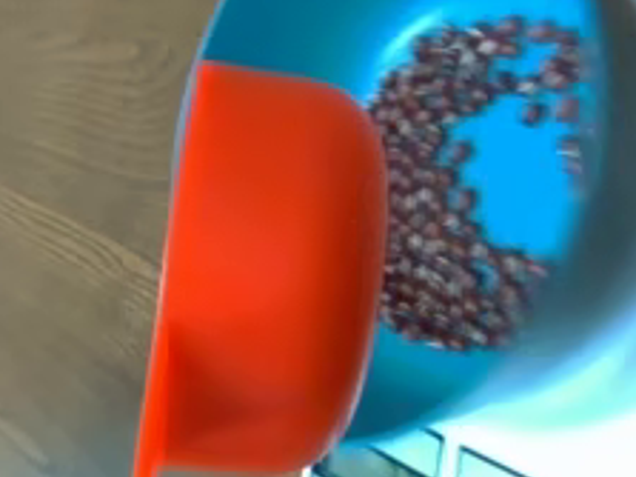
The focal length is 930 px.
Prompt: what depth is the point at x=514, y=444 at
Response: Looks like 30.9 centimetres.

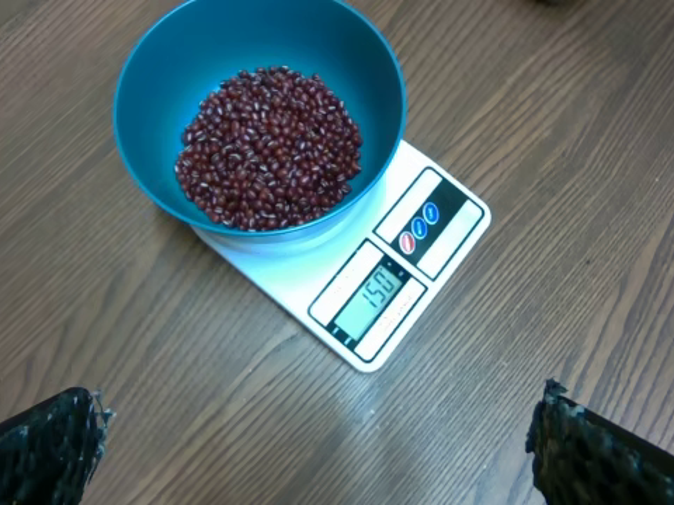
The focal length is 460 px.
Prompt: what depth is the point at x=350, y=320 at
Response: Looks like 30.6 centimetres.

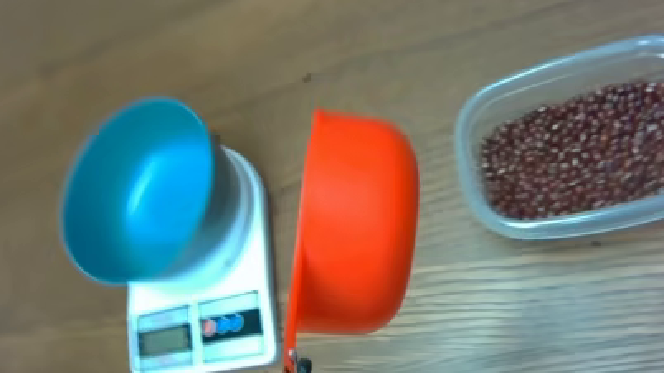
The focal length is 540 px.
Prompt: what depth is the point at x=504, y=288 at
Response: Looks like 40.2 centimetres.

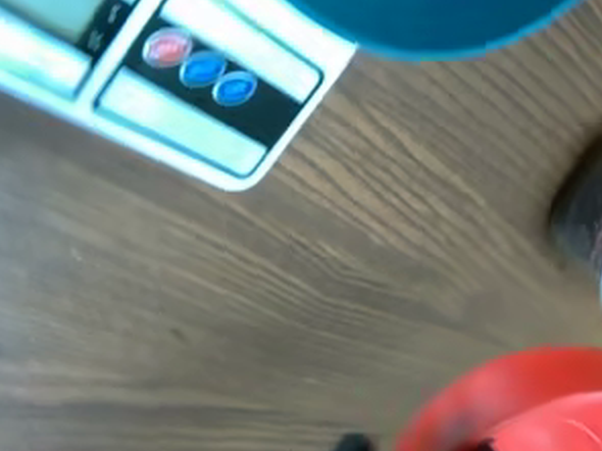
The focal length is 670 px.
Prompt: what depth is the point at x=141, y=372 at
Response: Looks like 32.1 centimetres.

